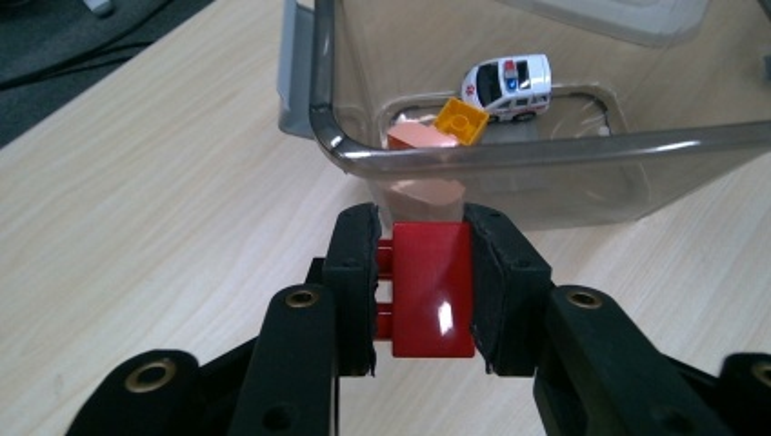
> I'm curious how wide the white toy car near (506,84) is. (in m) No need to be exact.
About 0.06 meters.
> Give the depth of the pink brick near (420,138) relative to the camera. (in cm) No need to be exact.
About 27 centimeters.
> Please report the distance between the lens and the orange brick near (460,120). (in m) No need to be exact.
About 0.29 meters.
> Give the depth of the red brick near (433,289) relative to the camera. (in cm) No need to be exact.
About 9 centimeters.
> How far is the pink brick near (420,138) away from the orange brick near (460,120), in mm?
About 40 millimeters.
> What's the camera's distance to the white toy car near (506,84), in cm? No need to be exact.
About 28 centimeters.
